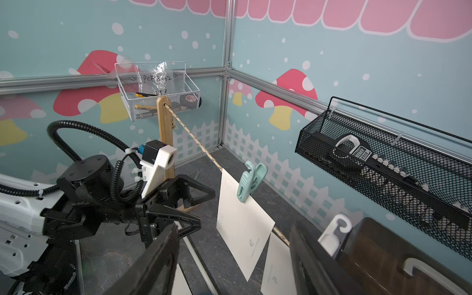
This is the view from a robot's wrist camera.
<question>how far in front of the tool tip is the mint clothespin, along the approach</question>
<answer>8.8cm.</answer>
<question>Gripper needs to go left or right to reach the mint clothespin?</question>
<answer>Right.</answer>
